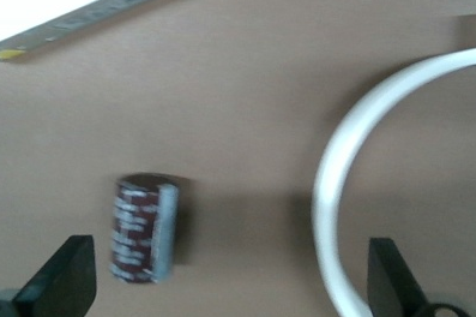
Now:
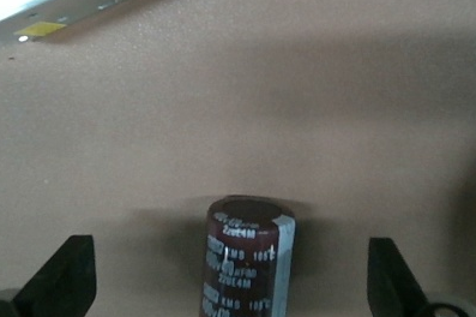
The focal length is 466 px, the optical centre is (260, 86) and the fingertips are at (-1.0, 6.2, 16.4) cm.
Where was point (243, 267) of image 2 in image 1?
[137, 216]
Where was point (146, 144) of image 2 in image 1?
[81, 136]
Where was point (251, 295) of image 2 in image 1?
[141, 236]
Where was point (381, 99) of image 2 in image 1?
[241, 105]
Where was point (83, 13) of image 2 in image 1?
[36, 43]
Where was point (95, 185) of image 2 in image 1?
[45, 165]
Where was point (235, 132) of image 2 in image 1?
[142, 128]
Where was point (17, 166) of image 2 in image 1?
out of view
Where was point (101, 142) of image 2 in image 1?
[49, 134]
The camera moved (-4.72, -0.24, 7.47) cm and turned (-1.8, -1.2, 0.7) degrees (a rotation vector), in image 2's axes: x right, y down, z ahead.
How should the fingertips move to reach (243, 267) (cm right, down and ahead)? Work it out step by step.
Same point in image 1: (137, 216)
Lens distortion: small
Corrected for the turn = (137, 216) rotated by (1.8, 1.2, -0.7) degrees = (150, 201)
Shift in x = 150 - 243 = -93 px
Pixels from centre = 150 - 260 = -110 px
Depth = (focal length × move right - pixels from centre × move ahead) / shift = (466 × (-4.72) - (-110) × 7.47) / (-93) = (-2199.52 - (-821.7)) / (-93) = -1377.82 / (-93) = 14.8 cm
Right of the camera = (x - centre x) × depth / focal length = (243 - 260) × 14.8 / 466 = -0.5 cm
Down from the camera = (y - centre y) × depth / focal length = (267 - 86) × 14.8 / 466 = 5.7 cm
From the fingertips = (right, down, depth) - fingertips = (-0.5, 5.7, 14.8) - (-1.0, 6.2, 16.4) = (0.5, -0.5, -1.6) cm
Between the fingers? yes
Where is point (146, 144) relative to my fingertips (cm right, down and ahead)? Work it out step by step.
Same point in image 1: (81, 136)
Lens distortion: small
Corrected for the turn = (81, 136) rotated by (1.8, 1.2, -0.7) degrees = (93, 123)
Shift in x = 93 - 146 = -53 px
Pixels from centre = 93 - 260 = -167 px
Depth = (focal length × move right - pixels from centre × move ahead) / shift = (466 × (-4.72) - (-167) × 7.47) / (-53) = (-2199.52 - (-1247.49)) / (-53) = -952.03 / (-53) = 18.0 cm
Right of the camera = (x - centre x) × depth / focal length = (146 - 260) × 18.0 / 466 = -4.4 cm
Down from the camera = (y - centre y) × depth / focal length = (144 - 86) × 18.0 / 466 = 2.2 cm
From the fingertips = (right, down, depth) - fingertips = (-4.4, 2.2, 18.0) - (-1.0, 6.2, 16.4) = (-3.4, -4.0, 1.6) cm
Between the fingers? no
